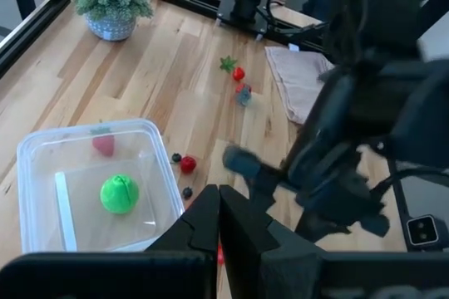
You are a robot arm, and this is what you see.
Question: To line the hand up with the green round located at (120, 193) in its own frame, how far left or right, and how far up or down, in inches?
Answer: 4.5 in to the left; 4.5 in down

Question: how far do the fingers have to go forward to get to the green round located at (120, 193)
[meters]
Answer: 0.215 m

